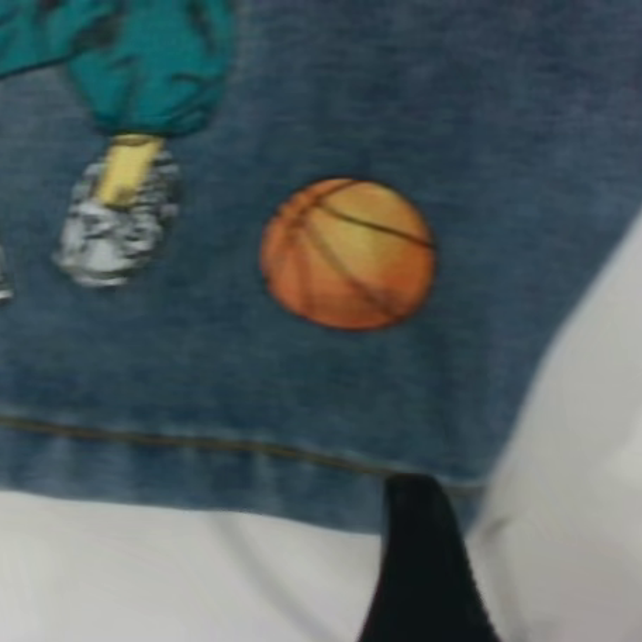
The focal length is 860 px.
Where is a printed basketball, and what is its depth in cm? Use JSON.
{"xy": [347, 252], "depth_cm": 15.3}
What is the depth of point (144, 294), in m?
0.153
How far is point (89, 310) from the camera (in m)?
0.154
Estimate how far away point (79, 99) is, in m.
0.134
